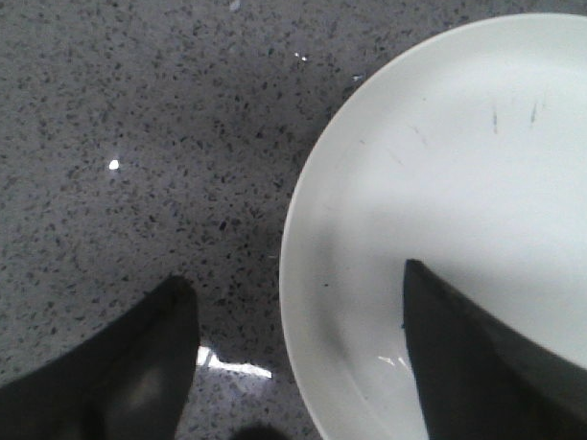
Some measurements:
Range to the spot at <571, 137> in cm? roughly 18 cm
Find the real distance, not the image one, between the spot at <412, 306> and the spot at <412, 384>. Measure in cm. roughly 7 cm
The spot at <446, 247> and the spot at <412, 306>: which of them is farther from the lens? the spot at <446, 247>
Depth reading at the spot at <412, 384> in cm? roughly 17 cm
